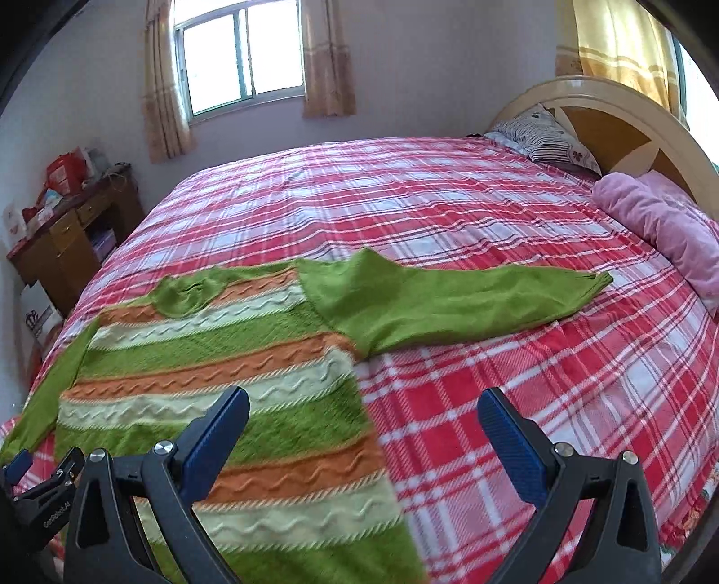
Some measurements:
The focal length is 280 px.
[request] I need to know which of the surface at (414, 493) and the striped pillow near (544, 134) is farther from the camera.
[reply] The striped pillow near (544, 134) is farther.
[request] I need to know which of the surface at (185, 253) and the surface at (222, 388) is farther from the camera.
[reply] The surface at (185, 253) is farther.
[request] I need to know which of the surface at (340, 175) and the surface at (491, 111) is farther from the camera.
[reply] The surface at (491, 111) is farther.
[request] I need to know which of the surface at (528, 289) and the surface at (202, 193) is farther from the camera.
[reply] The surface at (202, 193) is farther.
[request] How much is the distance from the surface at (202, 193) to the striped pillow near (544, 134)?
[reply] It comes to 149.6 centimeters.
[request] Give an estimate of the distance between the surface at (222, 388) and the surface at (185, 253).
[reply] Roughly 37.1 centimeters.
